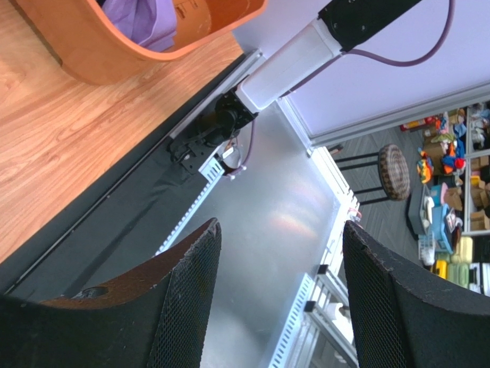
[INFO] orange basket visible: YES.
